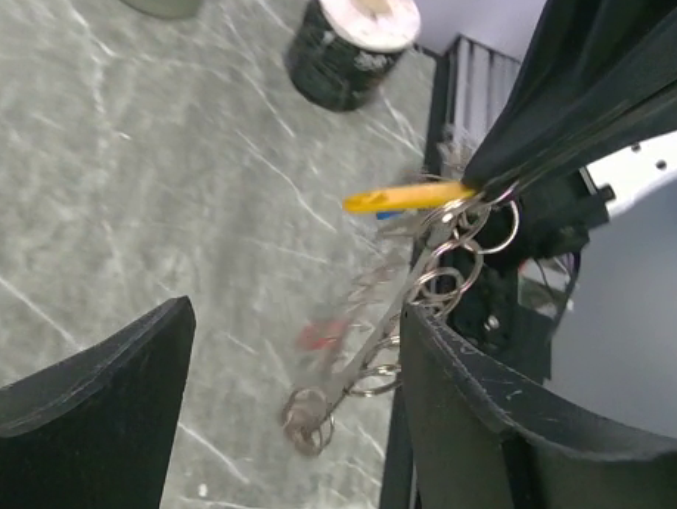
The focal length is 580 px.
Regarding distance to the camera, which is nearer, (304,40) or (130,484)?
(130,484)

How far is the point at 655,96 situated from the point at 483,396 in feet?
0.361

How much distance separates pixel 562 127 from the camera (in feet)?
0.529

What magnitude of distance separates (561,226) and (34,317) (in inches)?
15.75

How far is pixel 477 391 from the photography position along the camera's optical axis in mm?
90

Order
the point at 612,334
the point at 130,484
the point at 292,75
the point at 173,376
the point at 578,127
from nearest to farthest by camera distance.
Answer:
the point at 130,484
the point at 173,376
the point at 578,127
the point at 292,75
the point at 612,334

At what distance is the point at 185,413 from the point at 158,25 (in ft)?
1.194

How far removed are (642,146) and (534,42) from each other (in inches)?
11.71

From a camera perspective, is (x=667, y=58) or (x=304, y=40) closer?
(x=667, y=58)

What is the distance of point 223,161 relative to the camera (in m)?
0.510

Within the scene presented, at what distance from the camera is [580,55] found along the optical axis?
0.168 metres

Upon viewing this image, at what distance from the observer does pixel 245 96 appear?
54.9 cm

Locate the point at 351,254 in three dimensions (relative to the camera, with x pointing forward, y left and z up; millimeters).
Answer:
(524, -12, 0)

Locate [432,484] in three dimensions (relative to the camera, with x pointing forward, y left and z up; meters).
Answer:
(0.108, -0.017, -0.043)

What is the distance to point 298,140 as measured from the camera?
55.3 centimetres

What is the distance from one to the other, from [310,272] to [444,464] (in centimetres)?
40.4

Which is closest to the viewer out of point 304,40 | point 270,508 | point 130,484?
point 130,484

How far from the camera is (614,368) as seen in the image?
59.1 cm

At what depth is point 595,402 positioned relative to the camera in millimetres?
563

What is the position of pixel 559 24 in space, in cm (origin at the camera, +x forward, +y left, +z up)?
(18.6, -7.1, 7.4)

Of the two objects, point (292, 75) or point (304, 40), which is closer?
point (304, 40)

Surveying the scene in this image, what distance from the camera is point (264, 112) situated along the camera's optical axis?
550mm

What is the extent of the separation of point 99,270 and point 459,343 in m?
0.373
